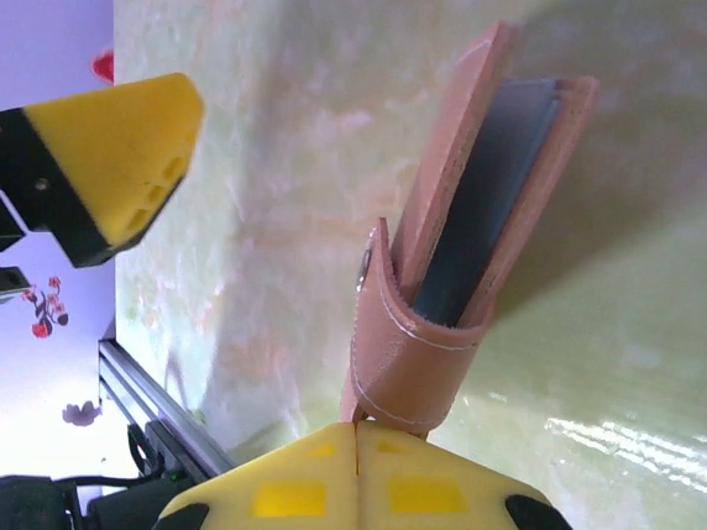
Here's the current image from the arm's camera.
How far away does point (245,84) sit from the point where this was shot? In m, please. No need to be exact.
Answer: 0.26 m
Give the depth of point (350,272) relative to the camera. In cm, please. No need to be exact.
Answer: 20 cm
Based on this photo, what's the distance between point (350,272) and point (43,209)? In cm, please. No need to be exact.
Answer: 12 cm
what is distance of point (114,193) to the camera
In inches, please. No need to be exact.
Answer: 7 in
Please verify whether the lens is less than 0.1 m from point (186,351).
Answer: No
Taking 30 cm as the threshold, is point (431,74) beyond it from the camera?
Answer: No
